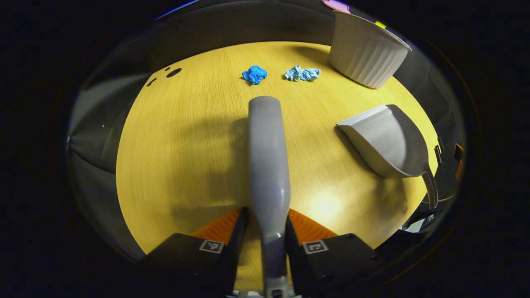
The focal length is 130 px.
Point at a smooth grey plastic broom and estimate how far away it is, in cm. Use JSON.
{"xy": [268, 165], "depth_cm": 11.4}
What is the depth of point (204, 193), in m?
0.157
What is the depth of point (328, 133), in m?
0.184
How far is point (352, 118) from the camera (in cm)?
19.1
